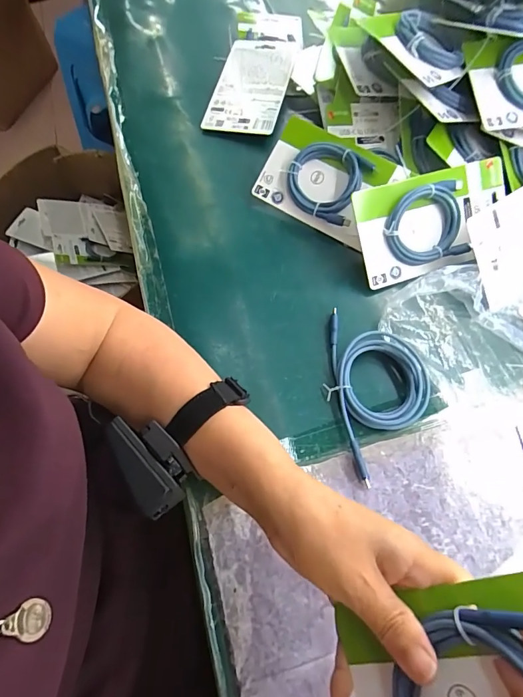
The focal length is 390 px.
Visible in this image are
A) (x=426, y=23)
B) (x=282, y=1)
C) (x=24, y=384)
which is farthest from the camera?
(x=282, y=1)

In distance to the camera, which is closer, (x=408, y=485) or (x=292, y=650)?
(x=292, y=650)

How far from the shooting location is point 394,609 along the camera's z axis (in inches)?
8.15

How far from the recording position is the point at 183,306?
417mm

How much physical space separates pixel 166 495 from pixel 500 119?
0.47m

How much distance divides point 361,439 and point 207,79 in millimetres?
621

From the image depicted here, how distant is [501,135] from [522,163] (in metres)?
0.04

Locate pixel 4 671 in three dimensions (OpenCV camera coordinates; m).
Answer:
(-0.115, 0.145, 0.177)

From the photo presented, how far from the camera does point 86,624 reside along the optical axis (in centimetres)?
29.1

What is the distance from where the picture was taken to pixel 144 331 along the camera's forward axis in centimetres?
31.8

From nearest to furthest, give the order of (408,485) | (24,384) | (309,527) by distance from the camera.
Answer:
(24,384), (309,527), (408,485)

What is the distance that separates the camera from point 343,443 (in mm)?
345

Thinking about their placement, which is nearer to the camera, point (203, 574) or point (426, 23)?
point (203, 574)

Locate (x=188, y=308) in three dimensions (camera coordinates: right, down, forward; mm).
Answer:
(-77, -42, 414)

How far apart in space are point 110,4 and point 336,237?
68.7 centimetres

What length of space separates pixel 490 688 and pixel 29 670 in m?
0.22

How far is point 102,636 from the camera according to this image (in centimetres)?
29.7

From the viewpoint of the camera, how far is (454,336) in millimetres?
391

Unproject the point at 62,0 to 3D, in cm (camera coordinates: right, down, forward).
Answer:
(-102.2, -178.3, 202.2)

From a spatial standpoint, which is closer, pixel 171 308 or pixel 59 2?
pixel 171 308

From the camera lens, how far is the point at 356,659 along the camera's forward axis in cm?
23.3

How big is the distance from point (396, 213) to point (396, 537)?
0.987ft

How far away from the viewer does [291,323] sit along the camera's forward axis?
0.40 metres
